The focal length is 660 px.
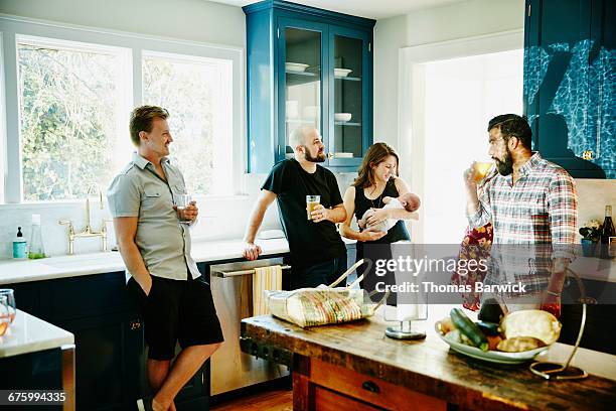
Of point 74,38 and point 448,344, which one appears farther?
point 74,38

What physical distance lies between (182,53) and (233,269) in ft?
5.10

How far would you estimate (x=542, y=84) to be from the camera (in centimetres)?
388

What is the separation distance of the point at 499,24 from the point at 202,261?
2554mm

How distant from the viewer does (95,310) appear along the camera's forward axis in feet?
11.3

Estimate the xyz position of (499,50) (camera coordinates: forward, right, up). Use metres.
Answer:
(4.50, 1.31, 1.06)

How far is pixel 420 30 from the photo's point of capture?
4996 millimetres

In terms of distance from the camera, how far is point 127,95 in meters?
4.27

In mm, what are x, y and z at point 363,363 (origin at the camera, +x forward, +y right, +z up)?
(2061, 175, -493)

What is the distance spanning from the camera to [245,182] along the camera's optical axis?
4852mm

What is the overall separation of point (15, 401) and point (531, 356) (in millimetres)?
2236

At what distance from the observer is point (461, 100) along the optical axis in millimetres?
6500

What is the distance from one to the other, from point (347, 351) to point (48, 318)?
1.84 metres

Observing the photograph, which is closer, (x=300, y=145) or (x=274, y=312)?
(x=274, y=312)

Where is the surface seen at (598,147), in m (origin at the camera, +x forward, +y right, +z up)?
(3.67, 1.62, 0.32)

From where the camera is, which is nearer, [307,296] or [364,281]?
[307,296]

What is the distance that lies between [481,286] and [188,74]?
246 cm

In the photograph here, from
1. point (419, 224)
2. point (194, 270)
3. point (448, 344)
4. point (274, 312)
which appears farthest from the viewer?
point (419, 224)

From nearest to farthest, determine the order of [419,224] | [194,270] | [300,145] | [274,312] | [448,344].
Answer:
1. [448,344]
2. [274,312]
3. [194,270]
4. [300,145]
5. [419,224]

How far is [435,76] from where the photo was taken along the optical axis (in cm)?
613

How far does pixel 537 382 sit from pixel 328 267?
2358 millimetres

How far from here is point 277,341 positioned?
2363mm

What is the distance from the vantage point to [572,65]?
12.3 feet
